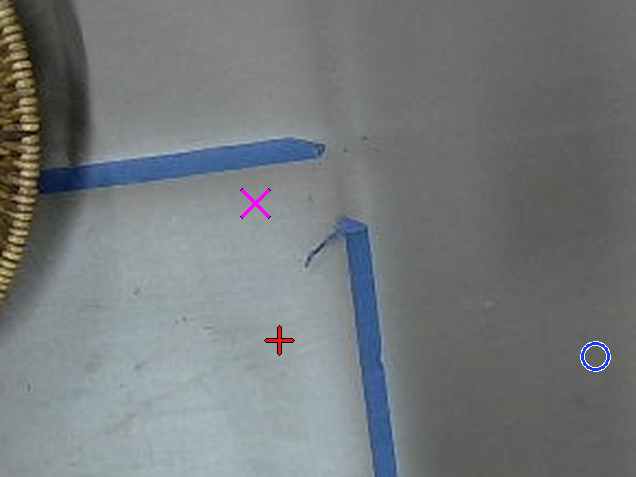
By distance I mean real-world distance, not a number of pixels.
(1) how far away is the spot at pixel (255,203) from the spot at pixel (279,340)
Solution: 5.8 centimetres.
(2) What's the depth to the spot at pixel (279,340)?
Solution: 42.7 centimetres.
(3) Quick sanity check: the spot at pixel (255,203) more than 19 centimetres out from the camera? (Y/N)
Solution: Y.
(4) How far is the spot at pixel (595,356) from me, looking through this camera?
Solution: 41.7 centimetres.
